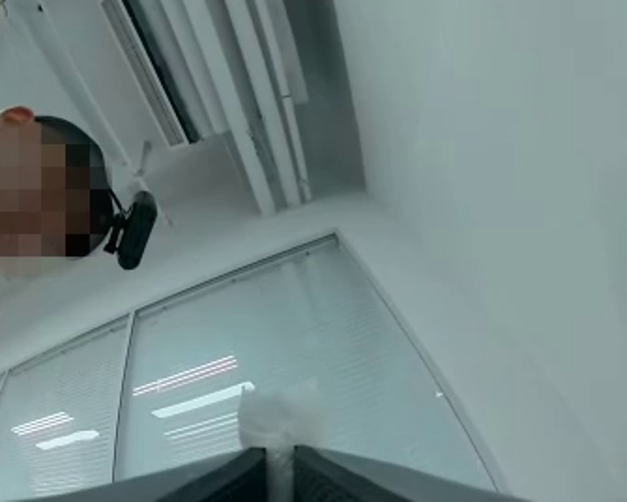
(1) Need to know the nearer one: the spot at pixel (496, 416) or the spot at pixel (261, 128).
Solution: spot at pixel (496, 416)
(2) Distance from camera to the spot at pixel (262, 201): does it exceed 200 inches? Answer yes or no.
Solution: No.
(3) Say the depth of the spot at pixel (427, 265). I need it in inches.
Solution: 42.2
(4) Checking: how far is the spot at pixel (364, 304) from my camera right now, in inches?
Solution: 39.9
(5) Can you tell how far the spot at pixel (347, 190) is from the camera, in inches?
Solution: 64.4
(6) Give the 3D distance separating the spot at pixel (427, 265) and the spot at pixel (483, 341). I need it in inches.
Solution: 14.7
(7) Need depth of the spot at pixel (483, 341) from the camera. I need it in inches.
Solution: 30.5
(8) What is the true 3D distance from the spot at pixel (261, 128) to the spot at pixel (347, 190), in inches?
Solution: 22.4
